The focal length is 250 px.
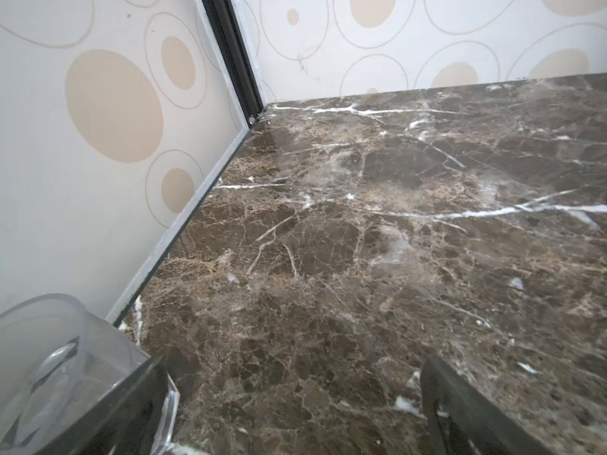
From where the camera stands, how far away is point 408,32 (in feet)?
1.144

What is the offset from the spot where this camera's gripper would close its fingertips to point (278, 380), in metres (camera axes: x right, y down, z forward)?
(-0.013, 0.041, 0.068)

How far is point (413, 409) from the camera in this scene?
14.1cm

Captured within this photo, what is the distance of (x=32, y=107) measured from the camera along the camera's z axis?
205 mm

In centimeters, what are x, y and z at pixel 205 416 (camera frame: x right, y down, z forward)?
(-6.2, 11.1, 15.8)

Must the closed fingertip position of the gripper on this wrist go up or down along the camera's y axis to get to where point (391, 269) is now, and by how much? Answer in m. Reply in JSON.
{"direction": "up", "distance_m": 0.021}

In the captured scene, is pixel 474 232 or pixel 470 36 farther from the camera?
pixel 470 36

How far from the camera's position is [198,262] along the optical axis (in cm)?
23.8

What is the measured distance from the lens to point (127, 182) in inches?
11.19

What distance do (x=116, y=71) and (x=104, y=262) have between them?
0.629 ft

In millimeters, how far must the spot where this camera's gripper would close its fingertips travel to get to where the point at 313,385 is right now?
75

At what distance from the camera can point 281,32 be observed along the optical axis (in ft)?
1.279

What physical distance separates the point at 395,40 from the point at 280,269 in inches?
13.47

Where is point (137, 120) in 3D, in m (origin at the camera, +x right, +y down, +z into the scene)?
(-0.194, -0.117, 0.291)

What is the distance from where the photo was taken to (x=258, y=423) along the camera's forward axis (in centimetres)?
15.0

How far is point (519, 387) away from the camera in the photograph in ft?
0.455

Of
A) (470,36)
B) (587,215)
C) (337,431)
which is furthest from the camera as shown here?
(470,36)

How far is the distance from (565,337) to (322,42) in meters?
0.412

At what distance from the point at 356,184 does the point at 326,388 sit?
0.570 feet

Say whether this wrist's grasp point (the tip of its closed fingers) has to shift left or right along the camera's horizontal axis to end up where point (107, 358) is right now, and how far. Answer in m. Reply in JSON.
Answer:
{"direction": "left", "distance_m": 0.090}

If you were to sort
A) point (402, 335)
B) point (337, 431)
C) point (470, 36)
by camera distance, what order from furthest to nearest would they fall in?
point (470, 36) → point (402, 335) → point (337, 431)

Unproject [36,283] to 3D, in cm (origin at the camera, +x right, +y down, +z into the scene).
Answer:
(-23.5, 4.6, 21.5)

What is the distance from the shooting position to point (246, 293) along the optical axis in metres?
0.207

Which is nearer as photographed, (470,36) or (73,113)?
(73,113)

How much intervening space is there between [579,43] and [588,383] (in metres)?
0.370

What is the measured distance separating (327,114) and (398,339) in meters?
0.294

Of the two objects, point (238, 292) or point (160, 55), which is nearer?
point (238, 292)
